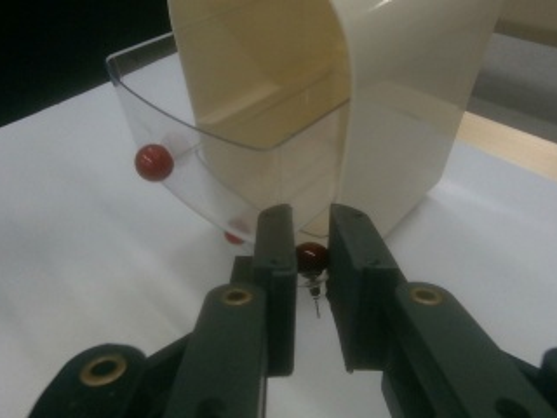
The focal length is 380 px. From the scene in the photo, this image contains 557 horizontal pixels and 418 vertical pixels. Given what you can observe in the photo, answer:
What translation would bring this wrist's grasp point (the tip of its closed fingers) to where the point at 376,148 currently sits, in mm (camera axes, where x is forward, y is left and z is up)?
(85, -43, 38)

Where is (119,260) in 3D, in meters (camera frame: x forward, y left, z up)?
(0.310, 0.131, -0.042)

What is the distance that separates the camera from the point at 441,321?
6.2 centimetres

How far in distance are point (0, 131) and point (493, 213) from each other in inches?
21.55

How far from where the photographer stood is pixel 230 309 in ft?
0.215

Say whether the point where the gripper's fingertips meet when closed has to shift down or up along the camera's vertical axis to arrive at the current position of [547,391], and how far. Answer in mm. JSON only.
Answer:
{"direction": "down", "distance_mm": 21}

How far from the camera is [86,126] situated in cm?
45.4

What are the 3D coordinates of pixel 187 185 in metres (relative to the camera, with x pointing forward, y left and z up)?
(0.181, 0.044, 0.011)

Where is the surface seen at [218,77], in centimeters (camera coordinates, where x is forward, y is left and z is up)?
(24.9, 4.0, 8.7)

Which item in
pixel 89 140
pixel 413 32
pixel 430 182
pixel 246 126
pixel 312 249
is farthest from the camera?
pixel 89 140

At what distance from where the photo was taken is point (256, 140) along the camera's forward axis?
0.302 metres

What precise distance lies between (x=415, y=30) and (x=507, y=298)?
0.209 metres

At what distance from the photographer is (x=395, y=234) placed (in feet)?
1.044

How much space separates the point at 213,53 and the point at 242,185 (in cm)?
12.5

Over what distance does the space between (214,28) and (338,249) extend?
0.194 metres

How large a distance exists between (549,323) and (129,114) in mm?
300

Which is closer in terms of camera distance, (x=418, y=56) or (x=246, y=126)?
(x=418, y=56)

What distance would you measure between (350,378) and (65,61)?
54.8 centimetres

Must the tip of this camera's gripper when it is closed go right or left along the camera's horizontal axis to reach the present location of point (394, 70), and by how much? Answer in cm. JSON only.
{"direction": "right", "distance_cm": 4.4}

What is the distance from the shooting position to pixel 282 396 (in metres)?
0.234

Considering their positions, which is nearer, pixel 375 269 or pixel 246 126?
pixel 375 269

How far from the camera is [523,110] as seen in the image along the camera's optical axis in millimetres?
1520

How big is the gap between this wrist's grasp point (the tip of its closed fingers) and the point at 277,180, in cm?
3.9

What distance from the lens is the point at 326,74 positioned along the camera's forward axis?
1.082 ft

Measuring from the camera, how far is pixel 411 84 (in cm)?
18.9

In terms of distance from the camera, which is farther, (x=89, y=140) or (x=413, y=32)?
(x=89, y=140)

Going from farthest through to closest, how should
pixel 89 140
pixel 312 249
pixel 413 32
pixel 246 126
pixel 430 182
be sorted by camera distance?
1. pixel 89 140
2. pixel 430 182
3. pixel 246 126
4. pixel 413 32
5. pixel 312 249
